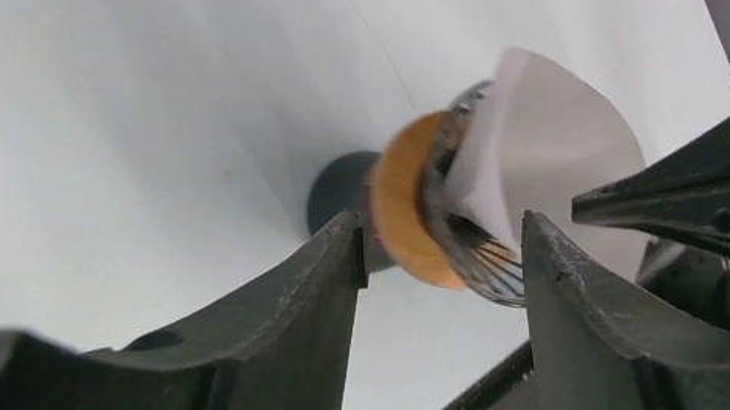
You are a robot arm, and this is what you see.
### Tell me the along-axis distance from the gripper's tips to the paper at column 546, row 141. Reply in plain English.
Along where the gripper points, the separation between its tips and the paper at column 546, row 141 is 0.103 m.

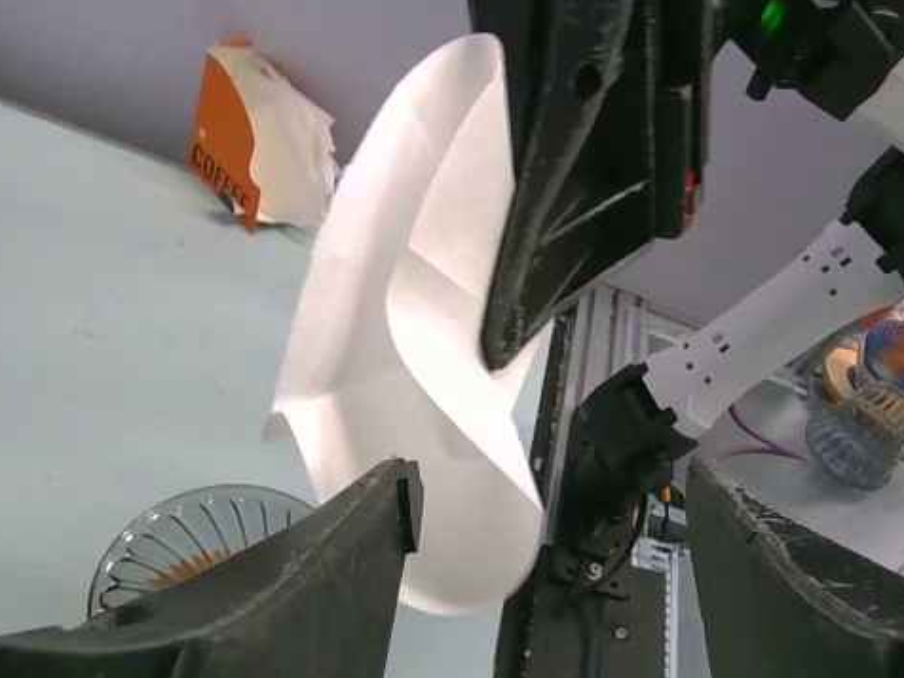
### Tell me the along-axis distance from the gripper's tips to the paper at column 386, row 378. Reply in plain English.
Along where the gripper points, the separation between its tips and the paper at column 386, row 378 is 0.020 m.

